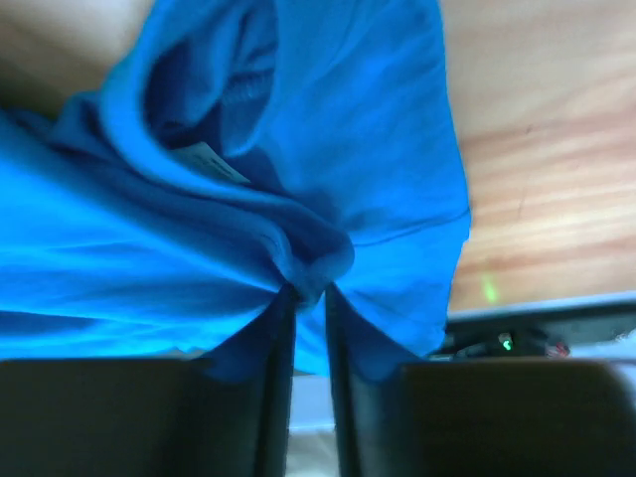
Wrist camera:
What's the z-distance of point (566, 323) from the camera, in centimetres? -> 28.3
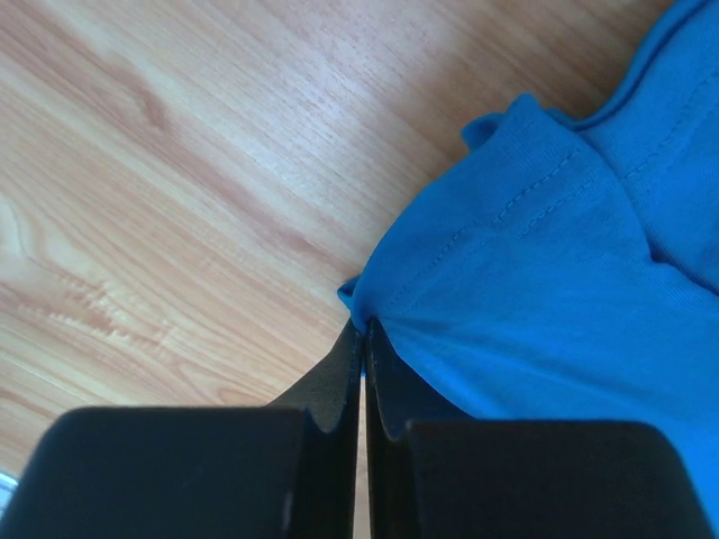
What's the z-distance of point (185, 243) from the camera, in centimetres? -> 14.6
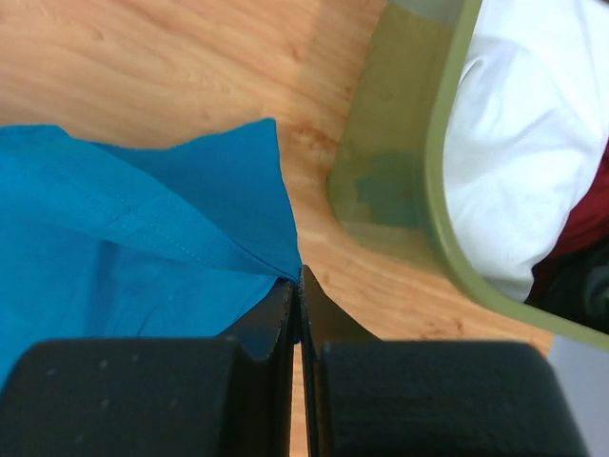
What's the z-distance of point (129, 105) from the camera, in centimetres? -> 26.9
